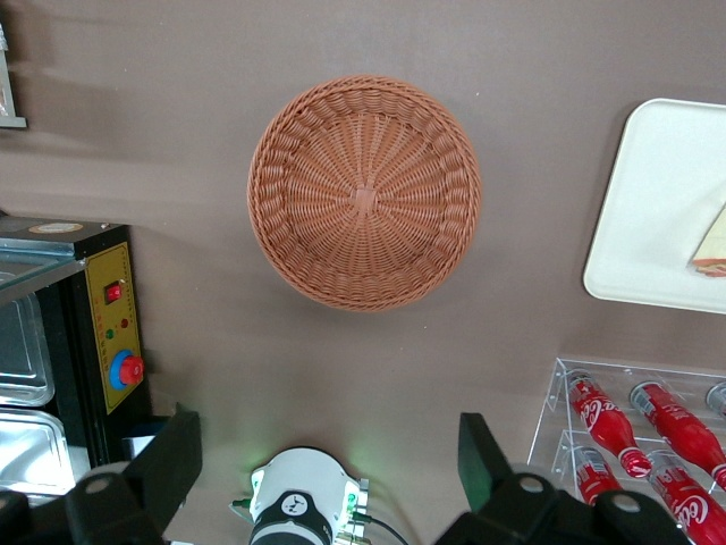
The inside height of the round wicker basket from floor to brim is 1.7 inches.
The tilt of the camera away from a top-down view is 18 deg.
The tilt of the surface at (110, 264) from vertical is 1 deg.
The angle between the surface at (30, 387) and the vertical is 73 deg.
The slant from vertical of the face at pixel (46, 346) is 66 deg.
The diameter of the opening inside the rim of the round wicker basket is 10.9 inches.
